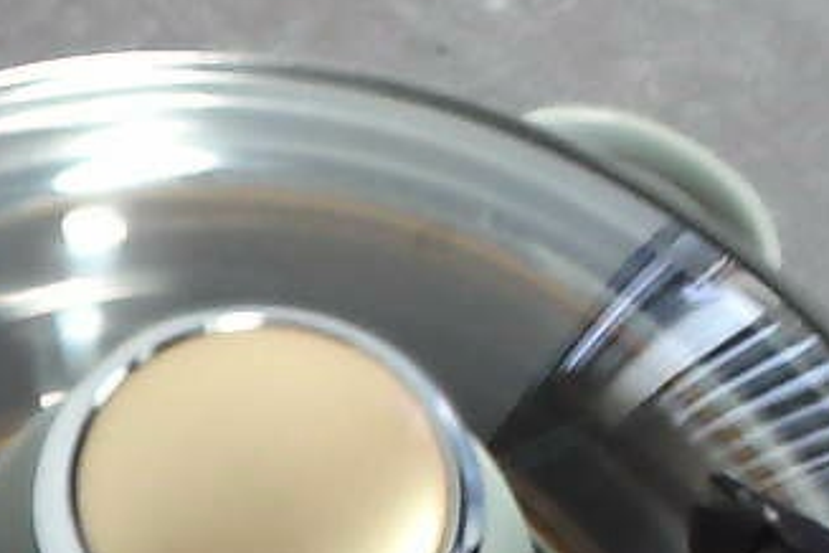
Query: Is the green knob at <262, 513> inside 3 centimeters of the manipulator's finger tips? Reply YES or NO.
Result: YES
